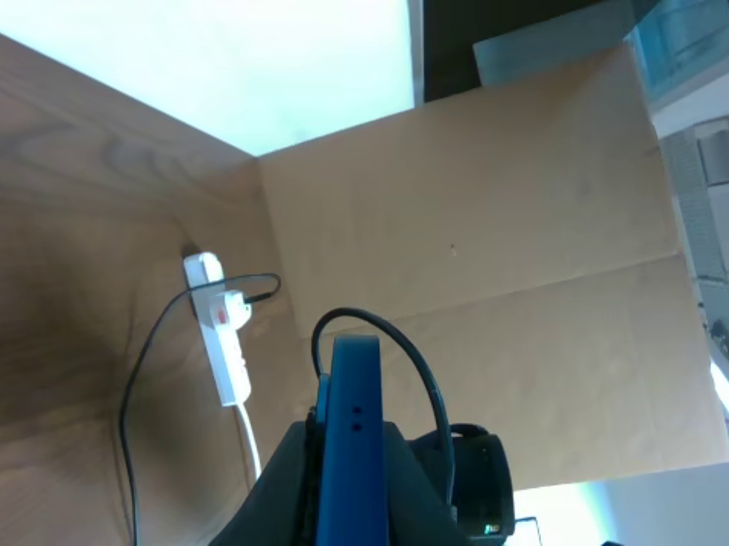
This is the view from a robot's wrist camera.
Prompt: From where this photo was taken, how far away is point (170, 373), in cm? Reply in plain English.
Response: Measured from the camera, point (170, 373) is 54.9 cm away.

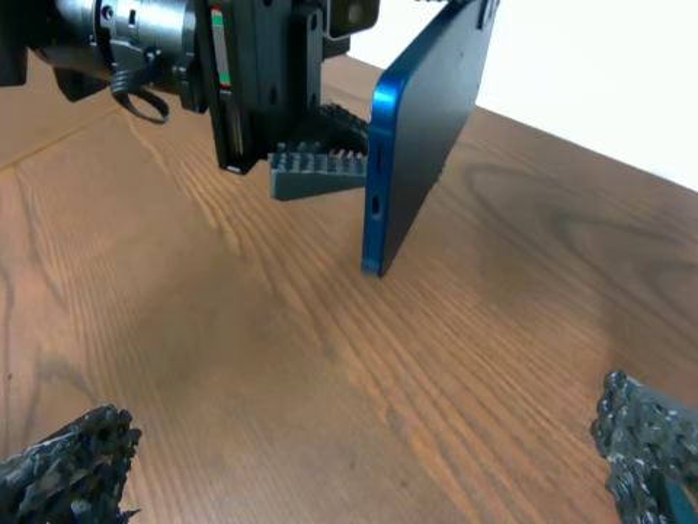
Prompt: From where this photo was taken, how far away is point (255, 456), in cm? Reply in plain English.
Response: Measured from the camera, point (255, 456) is 35.1 cm away.

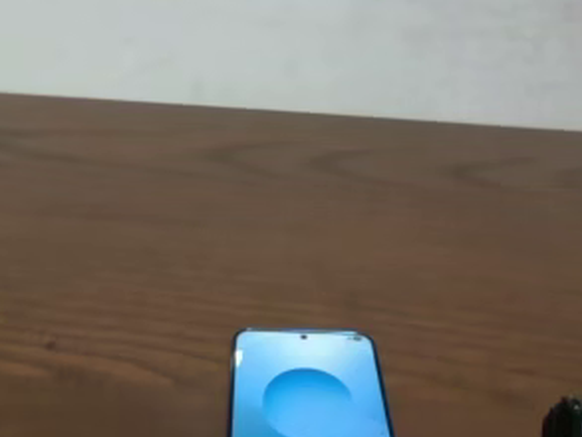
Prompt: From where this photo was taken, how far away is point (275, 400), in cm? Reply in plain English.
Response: Measured from the camera, point (275, 400) is 30.7 cm away.

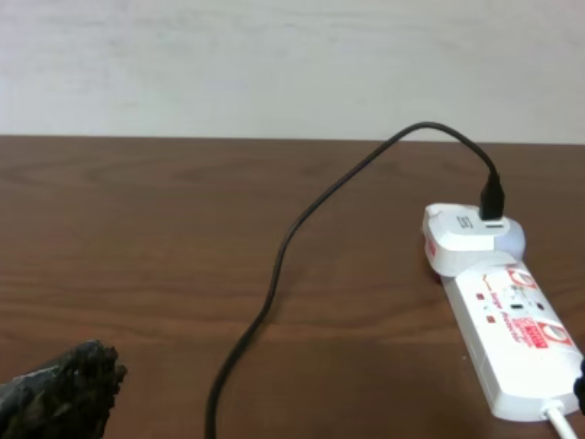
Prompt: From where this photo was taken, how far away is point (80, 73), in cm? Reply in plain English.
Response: Measured from the camera, point (80, 73) is 57.6 cm away.

